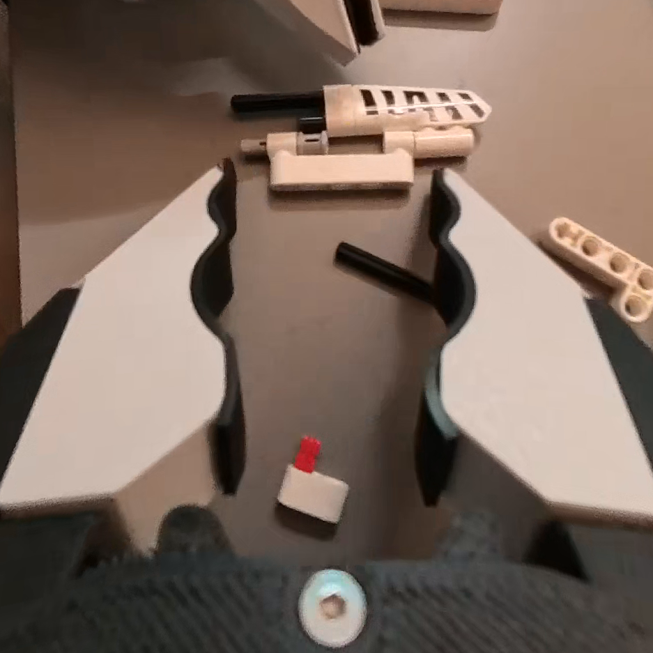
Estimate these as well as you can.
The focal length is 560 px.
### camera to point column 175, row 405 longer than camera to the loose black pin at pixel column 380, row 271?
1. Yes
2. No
2. No

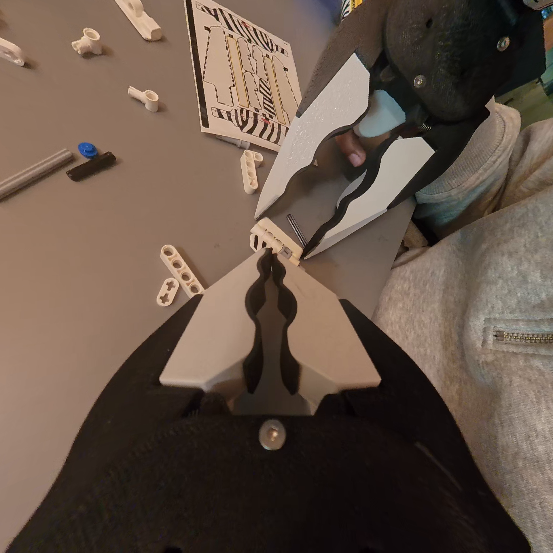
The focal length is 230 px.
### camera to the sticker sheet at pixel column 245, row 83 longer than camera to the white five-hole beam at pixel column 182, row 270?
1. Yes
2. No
1. Yes

